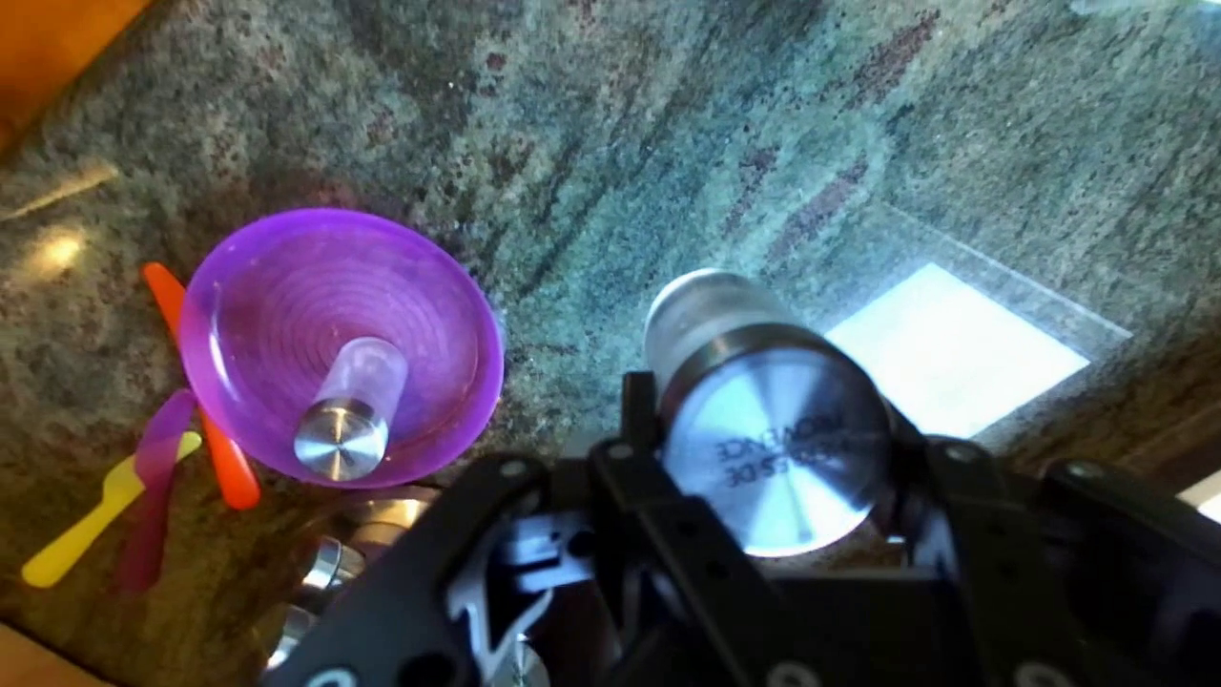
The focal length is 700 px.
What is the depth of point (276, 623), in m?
0.37
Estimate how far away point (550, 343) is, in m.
0.45
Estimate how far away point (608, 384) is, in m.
0.47
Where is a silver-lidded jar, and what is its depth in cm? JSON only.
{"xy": [774, 406], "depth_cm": 13.5}
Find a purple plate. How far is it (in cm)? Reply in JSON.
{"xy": [320, 278], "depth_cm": 41.5}
